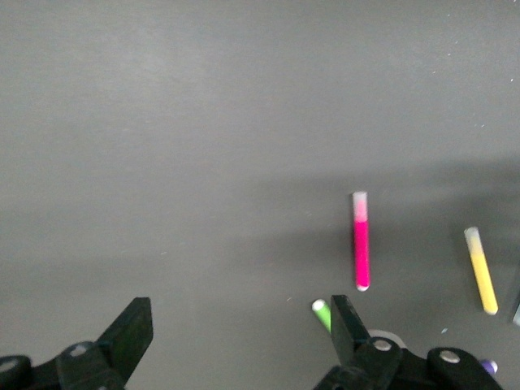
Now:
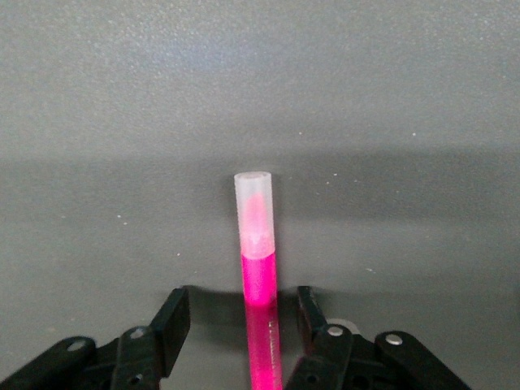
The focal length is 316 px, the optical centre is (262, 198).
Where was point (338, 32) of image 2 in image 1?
[386, 145]
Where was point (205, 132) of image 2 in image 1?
[341, 179]
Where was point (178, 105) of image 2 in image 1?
[333, 171]
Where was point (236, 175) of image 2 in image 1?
[353, 194]
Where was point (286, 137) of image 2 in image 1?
[369, 179]
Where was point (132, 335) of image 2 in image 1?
on the gripper
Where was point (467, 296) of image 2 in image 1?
[433, 230]
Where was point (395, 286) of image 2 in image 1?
[408, 229]
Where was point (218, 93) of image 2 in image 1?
[347, 166]
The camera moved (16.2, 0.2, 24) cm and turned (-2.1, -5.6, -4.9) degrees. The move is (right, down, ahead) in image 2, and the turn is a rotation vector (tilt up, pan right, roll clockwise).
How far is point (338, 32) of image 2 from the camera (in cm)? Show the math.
In image 1: (386, 145)
Lens distortion: small
With the camera's turn undone = (386, 145) rotated by (2.1, 5.6, 4.9) degrees = (429, 143)
Parallax in y = 143 - 32 = 111 px
Pixels from centre = 143 - 198 = -55 px
Depth = (focal length · move down - pixels from centre · move ahead) / parallax = (316 · 0.2 - (-55) · 24) / 111 = (63.2 - (-1320)) / 111 = 1383.2 / 111 = 12.5 cm
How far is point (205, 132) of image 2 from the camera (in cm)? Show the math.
In image 1: (341, 179)
Lens distortion: small
With the camera's turn undone = (341, 179) rotated by (2.1, 5.6, 4.9) degrees = (377, 175)
Parallax in x = 377 - 205 = 172 px
Pixels from centre = 377 - 262 = 115 px
Depth = (focal length · move right - pixels from centre · move ahead) / parallax = (316 · 16.2 - 115 · 24) / 172 = (5119.2 - 2760) / 172 = 2359.2 / 172 = 13.7 cm
